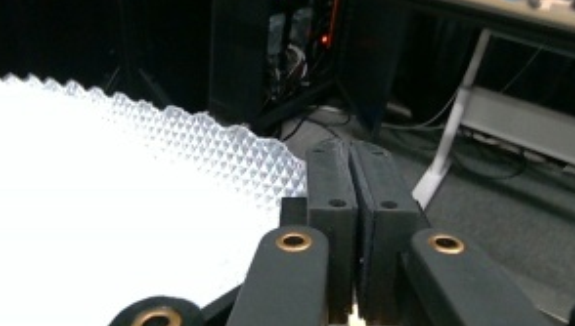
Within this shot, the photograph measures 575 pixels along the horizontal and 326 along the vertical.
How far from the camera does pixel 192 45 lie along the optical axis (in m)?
1.413

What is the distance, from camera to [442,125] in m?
1.842

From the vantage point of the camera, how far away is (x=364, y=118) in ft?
5.350

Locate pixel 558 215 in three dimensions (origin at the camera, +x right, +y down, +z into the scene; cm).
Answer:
(98.2, 19.2, 148.2)

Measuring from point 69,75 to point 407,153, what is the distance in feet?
4.281

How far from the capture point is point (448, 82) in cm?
177.8

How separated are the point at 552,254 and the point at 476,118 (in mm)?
509

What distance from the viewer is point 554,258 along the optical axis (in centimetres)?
130.8

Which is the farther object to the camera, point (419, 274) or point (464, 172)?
point (464, 172)

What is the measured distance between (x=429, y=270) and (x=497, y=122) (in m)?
1.526

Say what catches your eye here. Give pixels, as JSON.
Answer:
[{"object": "sheet", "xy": [44, 192]}]

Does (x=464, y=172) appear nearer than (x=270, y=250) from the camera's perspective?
No

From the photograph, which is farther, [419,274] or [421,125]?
[421,125]

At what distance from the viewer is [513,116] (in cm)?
137.4

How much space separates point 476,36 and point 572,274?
95.4 centimetres

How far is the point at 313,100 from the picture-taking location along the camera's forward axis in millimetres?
1935

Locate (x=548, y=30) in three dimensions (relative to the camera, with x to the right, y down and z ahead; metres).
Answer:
(0.485, -0.247, 0.758)

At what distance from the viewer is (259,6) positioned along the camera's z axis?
55.11 inches
